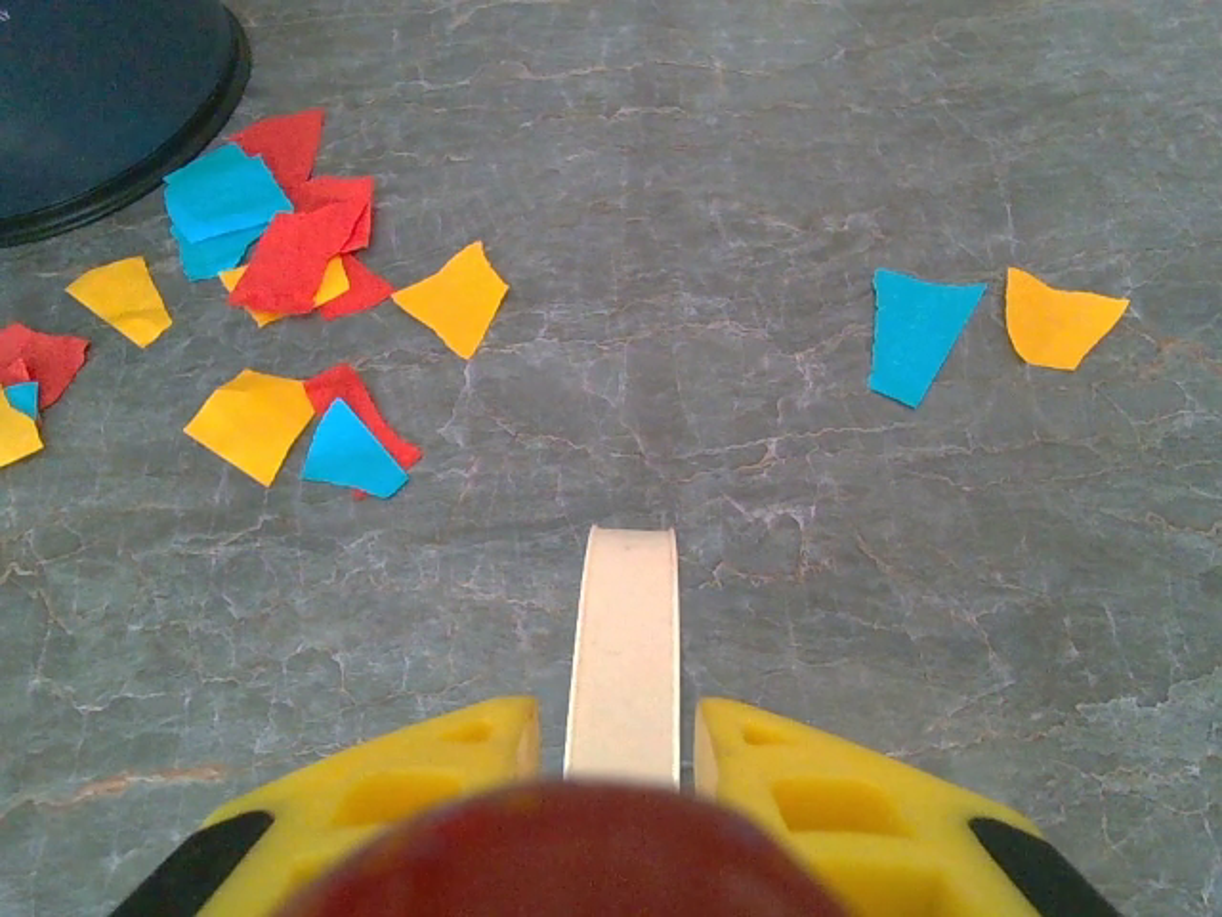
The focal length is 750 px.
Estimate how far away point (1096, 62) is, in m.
0.393
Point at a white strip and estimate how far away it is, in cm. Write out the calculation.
Pixel: (621, 736)
Edges: (576, 654), (679, 659)
Size in the image = √((679 − 576)² + (659 − 654)²) = 103 px
Physical size ≈ 2.2 cm
Distance = focal length × physical size ÷ size in the image = 750 × 2.2 ÷ 103 = 16.0 cm
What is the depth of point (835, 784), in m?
0.073
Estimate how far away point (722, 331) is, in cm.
33.2
